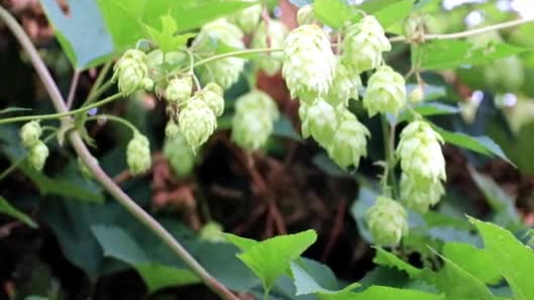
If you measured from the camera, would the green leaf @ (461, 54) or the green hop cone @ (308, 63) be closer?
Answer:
The green hop cone.
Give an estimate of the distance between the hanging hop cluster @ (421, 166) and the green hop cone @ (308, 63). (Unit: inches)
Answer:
3.5in.
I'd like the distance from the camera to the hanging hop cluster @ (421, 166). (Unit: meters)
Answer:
0.651m.
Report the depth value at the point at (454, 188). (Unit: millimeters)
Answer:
988mm.
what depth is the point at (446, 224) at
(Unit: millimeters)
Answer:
777mm.
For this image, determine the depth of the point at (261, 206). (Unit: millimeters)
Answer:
922mm.
